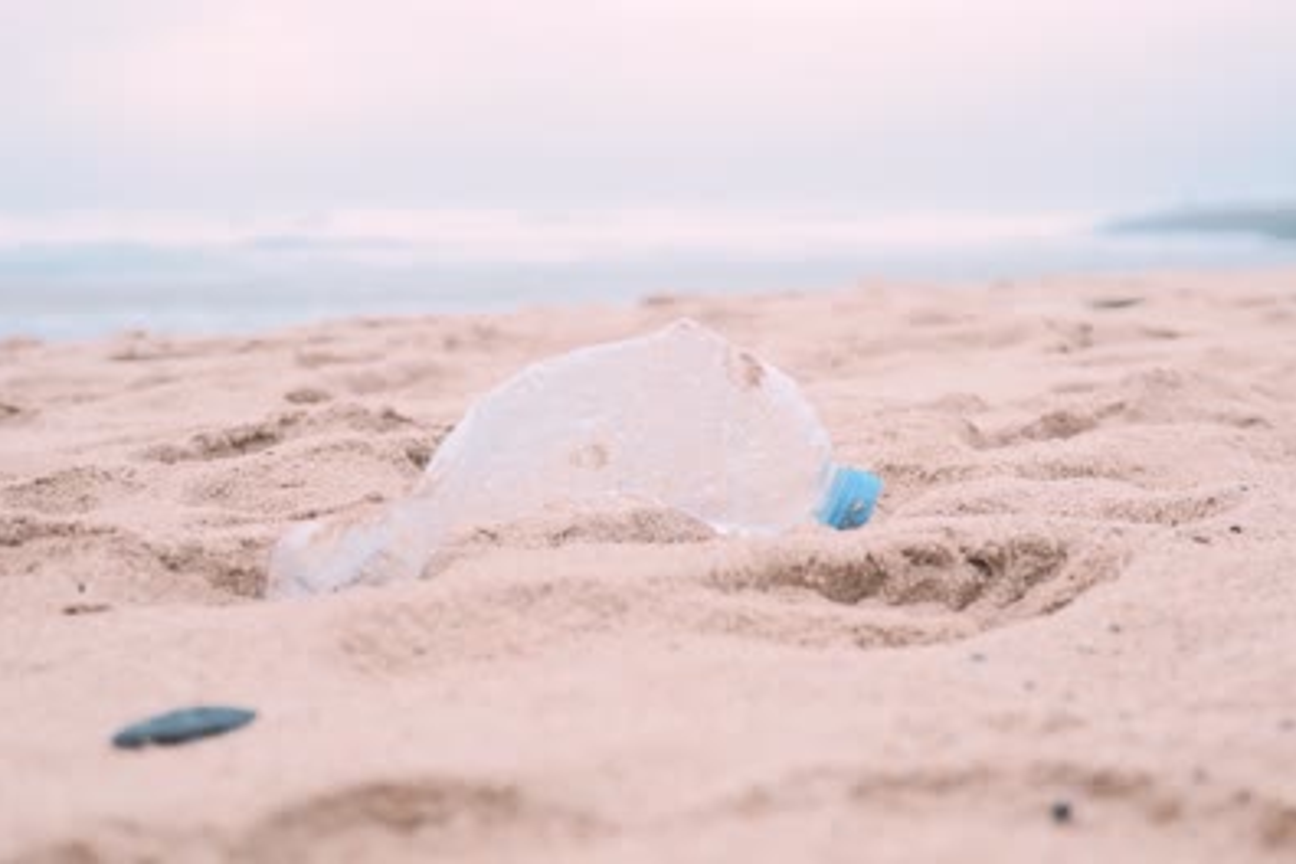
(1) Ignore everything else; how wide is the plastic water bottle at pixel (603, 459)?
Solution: Around 71 mm.
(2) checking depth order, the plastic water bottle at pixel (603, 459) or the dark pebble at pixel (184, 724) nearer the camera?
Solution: The dark pebble.
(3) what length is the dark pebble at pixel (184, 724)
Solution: Around 47 mm.
